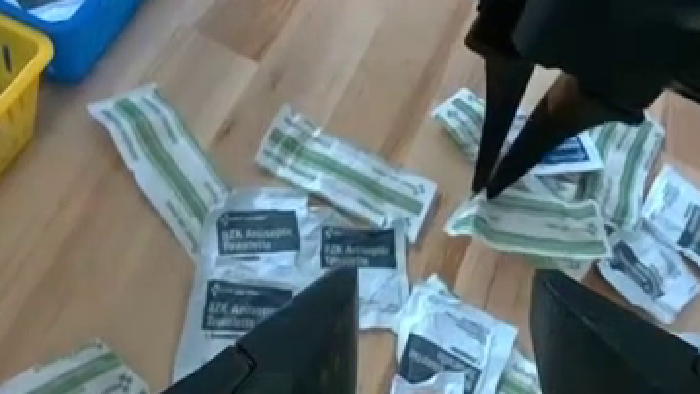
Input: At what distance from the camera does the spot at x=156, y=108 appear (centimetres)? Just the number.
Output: 29.3
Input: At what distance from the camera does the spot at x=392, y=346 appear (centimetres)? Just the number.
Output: 27.4
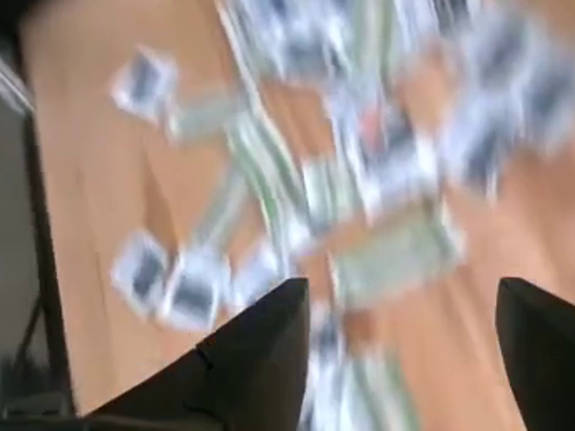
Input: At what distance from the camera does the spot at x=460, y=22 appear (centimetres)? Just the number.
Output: 31.8
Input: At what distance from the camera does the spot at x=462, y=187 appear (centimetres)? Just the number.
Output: 29.8
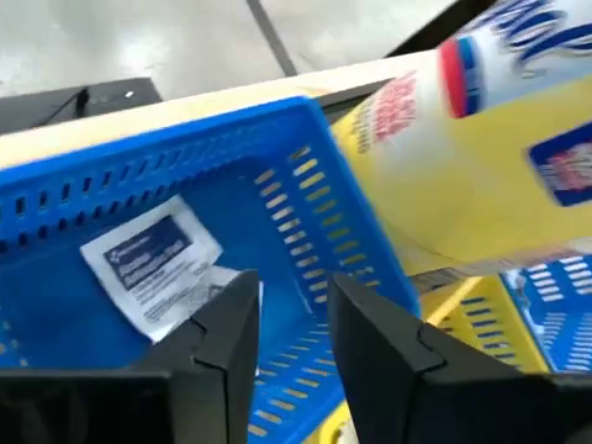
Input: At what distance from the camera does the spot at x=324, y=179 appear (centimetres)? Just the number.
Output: 18.9
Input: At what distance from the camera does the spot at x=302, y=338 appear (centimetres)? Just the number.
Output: 19.5
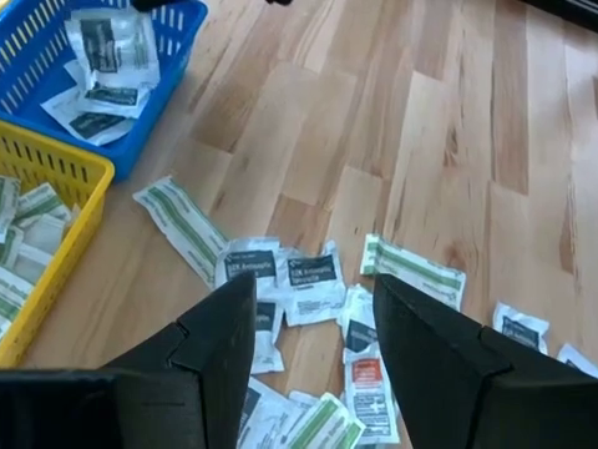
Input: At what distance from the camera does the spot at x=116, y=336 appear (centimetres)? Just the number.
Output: 24.2
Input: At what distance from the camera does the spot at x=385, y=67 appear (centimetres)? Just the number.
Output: 40.7
